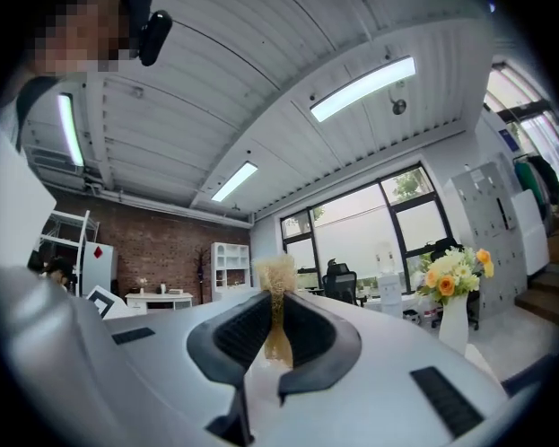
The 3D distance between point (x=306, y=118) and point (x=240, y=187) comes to one hundred eighty-three centimetres.
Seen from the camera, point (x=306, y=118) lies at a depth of one hundred forty-nine centimetres.
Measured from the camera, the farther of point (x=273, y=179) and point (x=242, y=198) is point (x=242, y=198).
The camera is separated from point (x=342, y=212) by two hundred seventy-two centimetres.
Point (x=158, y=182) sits two hundred eighteen centimetres from the camera.
